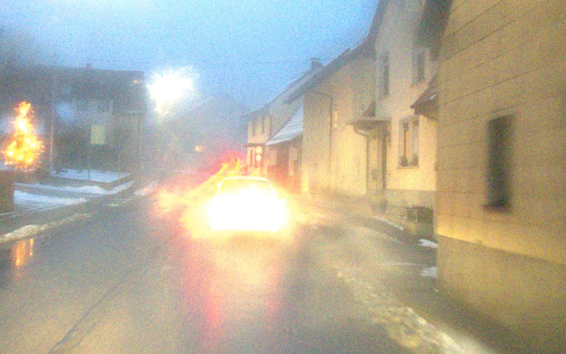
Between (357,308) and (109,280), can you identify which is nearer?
(357,308)

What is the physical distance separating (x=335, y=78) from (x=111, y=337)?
31548 millimetres

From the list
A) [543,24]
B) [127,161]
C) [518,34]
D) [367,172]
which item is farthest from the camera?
[127,161]

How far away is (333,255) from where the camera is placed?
13.3m

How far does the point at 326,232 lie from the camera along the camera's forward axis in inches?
762

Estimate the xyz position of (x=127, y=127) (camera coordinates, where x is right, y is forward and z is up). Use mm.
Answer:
(-14410, 64916, 4335)

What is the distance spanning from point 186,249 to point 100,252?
1789 millimetres

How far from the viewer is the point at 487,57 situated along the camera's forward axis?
24.8 feet

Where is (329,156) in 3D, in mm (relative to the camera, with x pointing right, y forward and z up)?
(2501, 38349, 1038)

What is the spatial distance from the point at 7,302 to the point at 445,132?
567 cm

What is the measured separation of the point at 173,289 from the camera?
948 cm

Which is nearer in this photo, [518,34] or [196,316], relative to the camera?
[518,34]

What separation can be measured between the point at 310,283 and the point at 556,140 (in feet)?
15.6

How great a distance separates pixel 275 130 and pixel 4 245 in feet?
143

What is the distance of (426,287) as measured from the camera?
9444 mm

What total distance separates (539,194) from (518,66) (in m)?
1.20

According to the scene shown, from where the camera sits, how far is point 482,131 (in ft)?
25.4

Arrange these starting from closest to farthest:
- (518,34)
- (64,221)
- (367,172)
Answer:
1. (518,34)
2. (64,221)
3. (367,172)

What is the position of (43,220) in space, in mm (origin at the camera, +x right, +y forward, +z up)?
(-6827, 19826, -1183)

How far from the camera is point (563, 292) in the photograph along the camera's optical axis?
5988 mm

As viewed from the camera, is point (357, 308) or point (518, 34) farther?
point (357, 308)

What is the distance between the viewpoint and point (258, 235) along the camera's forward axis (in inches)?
591

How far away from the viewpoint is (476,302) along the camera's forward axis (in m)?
7.95
